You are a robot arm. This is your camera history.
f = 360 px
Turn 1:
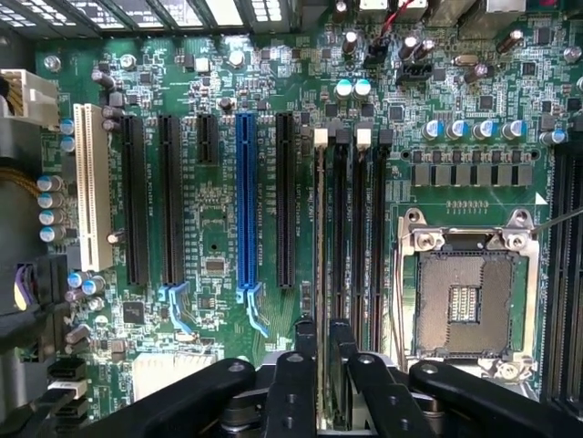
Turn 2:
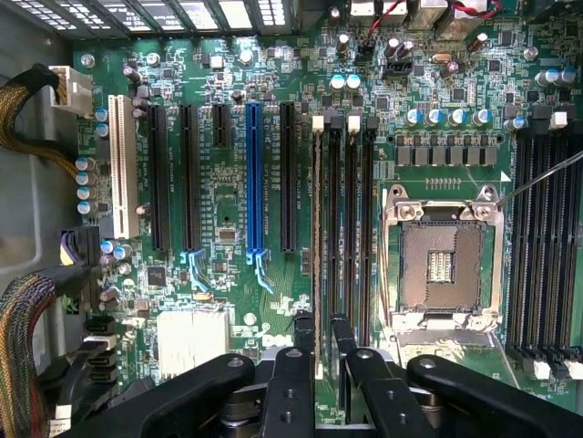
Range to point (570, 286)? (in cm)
Roughly 22.0 cm from the viewpoint.
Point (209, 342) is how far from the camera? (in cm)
About 22.9 cm.
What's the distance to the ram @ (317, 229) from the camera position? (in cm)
The depth is 22.4 cm.
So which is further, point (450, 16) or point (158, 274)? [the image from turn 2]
It's point (158, 274).
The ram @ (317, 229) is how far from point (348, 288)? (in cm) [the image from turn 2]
It's about 4.2 cm.
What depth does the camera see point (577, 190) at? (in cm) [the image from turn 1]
The depth is 18.2 cm.
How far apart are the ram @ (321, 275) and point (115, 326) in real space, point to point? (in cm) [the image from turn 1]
12.1 cm or so.
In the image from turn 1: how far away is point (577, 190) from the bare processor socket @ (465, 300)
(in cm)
approx 8.0 cm
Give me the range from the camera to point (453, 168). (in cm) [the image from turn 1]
Its depth is about 18.3 cm.
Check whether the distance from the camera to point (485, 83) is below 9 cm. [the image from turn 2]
No
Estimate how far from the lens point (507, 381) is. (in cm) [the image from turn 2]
About 23.0 cm.
